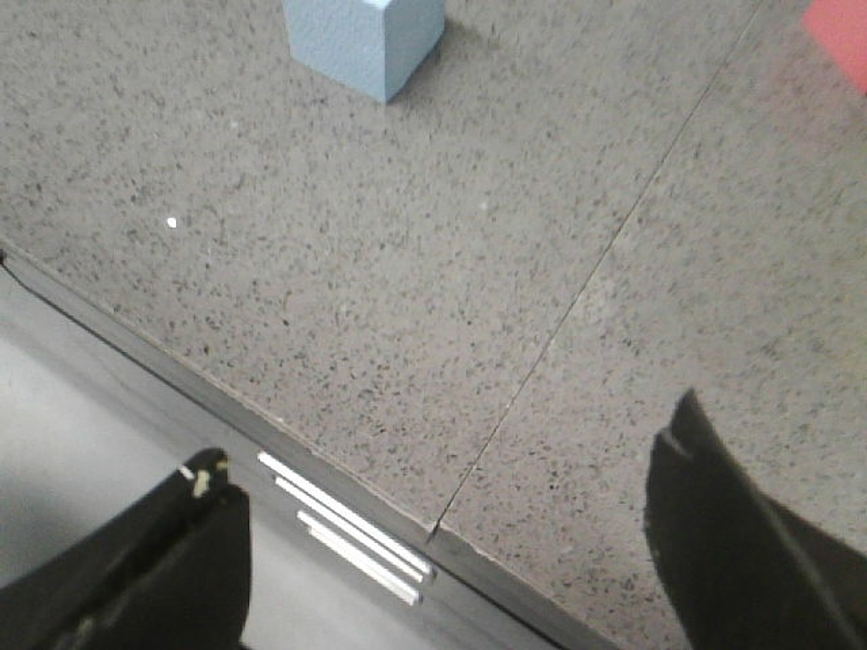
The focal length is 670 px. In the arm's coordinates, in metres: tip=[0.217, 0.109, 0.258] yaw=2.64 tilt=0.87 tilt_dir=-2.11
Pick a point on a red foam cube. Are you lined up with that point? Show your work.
Red foam cube: pixel (835, 23)
Where the gripper would land if lowered straight down: (428, 597)
Gap right in the picture: about 0.232 m
Gap up in the picture: about 0.293 m
Picture right, in the arm's axes = (cos(yaw), sin(yaw)) = (cos(2.64), sin(2.64)) = (-0.877, 0.481)
Picture up, in the arm's axes = (-sin(yaw), cos(yaw)) = (-0.481, -0.877)
Move = gap right * picture right + gap up * picture up = 0.232 * (-0.877, 0.481) + 0.293 * (-0.481, -0.877) = (-0.344, -0.145) m
Goal = tip + move = (0.217, 0.109) + (-0.344, -0.145) = (-0.127, -0.036) m
Length of the move = sqrt((-0.344)^2 + (-0.145)^2) = 0.373 m
Lined up (within 0.02 m)? 0.373 >= 0.02, so no
